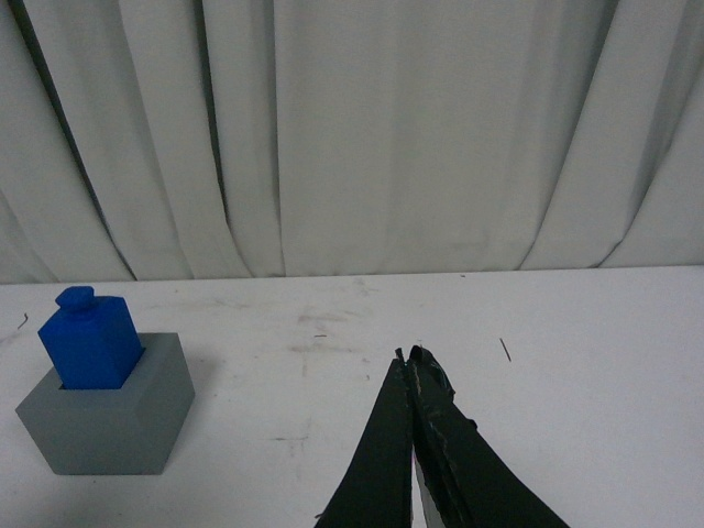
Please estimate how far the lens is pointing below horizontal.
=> About 30 degrees
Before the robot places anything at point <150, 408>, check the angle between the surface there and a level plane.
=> About 89 degrees
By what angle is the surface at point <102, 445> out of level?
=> About 90 degrees
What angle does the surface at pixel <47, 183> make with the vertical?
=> About 8 degrees
